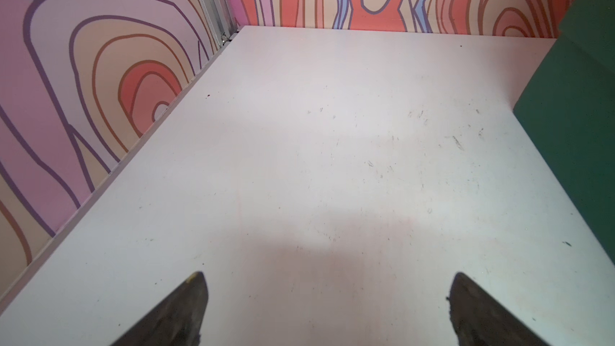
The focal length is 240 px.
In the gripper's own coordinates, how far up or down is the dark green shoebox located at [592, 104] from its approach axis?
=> Up 0.039 m.
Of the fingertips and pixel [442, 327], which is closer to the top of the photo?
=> The fingertips.
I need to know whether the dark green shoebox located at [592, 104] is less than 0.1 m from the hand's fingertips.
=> No.
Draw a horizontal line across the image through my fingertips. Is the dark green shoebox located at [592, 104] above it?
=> Yes.
